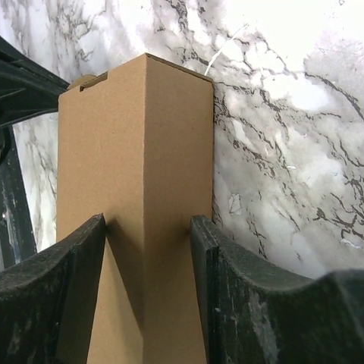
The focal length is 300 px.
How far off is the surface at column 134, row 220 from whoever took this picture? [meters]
0.135 meters, roughly.

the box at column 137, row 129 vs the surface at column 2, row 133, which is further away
The surface at column 2, row 133, I'd say.

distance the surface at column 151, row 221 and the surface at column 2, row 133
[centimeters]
They're about 40.6 centimeters apart.

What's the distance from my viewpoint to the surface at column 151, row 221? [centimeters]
The depth is 13.4 centimeters.

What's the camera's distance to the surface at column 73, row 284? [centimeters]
Close to 8.7 centimeters.

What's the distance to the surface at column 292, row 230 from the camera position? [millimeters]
About 139 millimeters.

